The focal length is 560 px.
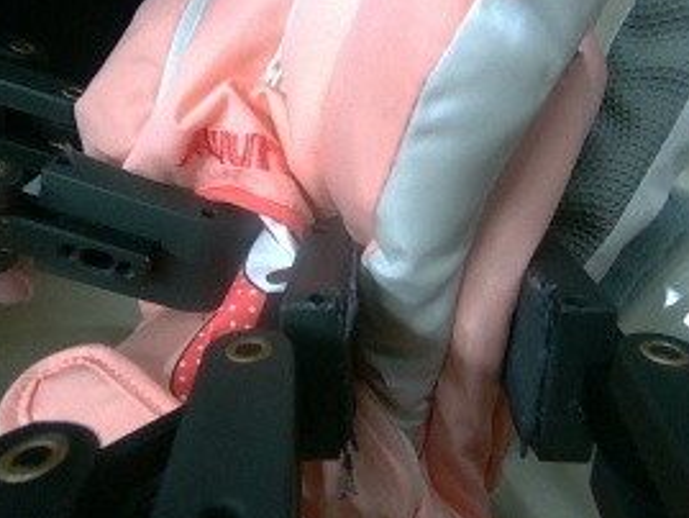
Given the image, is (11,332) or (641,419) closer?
(641,419)

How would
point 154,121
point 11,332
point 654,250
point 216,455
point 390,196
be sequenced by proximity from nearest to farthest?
point 216,455, point 390,196, point 154,121, point 654,250, point 11,332

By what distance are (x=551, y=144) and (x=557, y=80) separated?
11 millimetres

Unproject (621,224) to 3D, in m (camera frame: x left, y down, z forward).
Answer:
(-0.049, -0.006, 0.097)

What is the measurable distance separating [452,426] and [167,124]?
0.07 meters

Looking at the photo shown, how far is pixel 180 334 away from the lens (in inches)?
3.84

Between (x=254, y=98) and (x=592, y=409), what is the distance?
0.231 ft

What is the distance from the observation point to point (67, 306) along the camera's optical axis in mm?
214

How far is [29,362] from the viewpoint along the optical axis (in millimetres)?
199

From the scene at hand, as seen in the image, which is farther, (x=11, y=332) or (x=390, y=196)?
(x=11, y=332)

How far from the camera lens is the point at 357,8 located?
0.08 metres

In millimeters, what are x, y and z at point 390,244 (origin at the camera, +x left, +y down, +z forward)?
(-6, -2, 78)

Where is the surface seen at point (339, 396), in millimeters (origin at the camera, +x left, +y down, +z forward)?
(1, 18, 75)

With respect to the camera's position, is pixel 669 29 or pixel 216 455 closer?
pixel 216 455

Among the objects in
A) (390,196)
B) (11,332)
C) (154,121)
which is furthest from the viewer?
(11,332)

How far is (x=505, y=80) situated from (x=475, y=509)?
0.232 feet

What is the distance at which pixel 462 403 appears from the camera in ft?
0.29

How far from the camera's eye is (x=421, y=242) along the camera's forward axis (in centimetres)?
7.6

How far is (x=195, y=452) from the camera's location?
53 mm

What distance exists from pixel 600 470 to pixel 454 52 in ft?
0.19

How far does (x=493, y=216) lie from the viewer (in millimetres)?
81

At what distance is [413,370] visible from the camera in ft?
0.29

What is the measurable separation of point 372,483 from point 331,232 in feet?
0.13
